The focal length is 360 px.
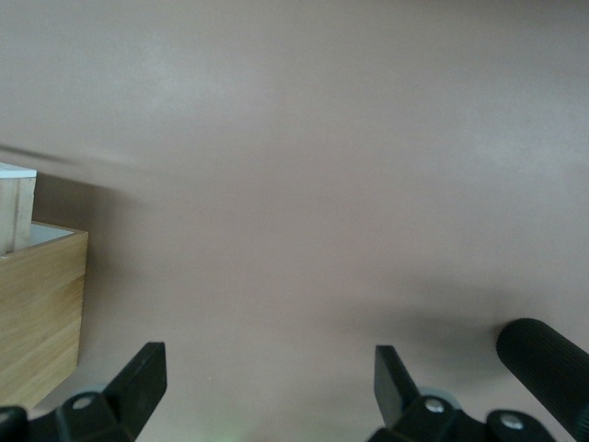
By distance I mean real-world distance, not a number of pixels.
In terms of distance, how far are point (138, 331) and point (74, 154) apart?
31.2cm

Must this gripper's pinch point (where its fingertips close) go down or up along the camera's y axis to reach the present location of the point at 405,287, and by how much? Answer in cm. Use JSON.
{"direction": "down", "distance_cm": 4.7}

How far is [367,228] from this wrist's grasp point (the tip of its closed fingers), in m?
0.423

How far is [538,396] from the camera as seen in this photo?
1.577 feet

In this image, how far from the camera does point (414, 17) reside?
1.665 feet

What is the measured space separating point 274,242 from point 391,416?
45.2 cm

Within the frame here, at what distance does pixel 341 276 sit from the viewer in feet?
1.908

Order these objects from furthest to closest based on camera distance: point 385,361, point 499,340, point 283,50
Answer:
point 499,340 → point 283,50 → point 385,361

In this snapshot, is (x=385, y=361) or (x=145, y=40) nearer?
(x=385, y=361)

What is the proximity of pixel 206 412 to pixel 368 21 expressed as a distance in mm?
697

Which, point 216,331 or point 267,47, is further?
point 216,331

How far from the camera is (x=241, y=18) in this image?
517 millimetres

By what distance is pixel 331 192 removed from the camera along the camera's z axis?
55.8 centimetres

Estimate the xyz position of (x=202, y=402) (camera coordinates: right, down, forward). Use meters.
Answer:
(-0.168, 0.324, 0.634)

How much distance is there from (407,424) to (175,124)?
542mm

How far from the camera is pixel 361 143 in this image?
542mm

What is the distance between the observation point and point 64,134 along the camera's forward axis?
558 mm

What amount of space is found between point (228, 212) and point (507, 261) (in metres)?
0.453

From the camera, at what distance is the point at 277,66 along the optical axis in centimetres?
52.7

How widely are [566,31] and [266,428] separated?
2.593 ft

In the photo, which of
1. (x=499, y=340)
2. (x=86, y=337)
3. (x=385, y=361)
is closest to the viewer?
(x=385, y=361)

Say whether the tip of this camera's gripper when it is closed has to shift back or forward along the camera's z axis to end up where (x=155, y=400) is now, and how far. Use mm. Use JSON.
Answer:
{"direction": "back", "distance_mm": 21}

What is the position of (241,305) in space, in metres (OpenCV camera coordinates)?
(-0.093, 0.139, 0.598)

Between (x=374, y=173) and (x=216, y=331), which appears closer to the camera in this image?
(x=374, y=173)

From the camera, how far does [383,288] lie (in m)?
0.582

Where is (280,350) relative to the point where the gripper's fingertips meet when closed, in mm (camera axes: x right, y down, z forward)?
(-18, 160, 446)

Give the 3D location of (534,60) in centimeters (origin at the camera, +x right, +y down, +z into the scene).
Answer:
(34.4, -23.5, 51.1)
